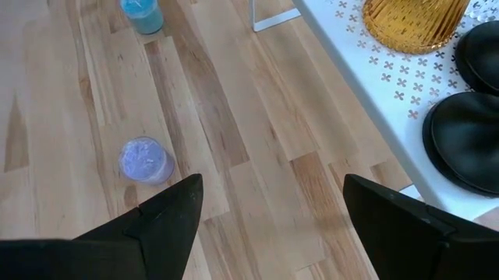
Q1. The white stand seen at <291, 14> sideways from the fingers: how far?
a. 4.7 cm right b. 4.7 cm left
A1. a

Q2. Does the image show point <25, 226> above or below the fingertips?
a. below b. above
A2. a

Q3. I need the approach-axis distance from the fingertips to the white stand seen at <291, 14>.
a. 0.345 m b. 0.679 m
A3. a

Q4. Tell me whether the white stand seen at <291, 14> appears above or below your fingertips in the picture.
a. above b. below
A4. a

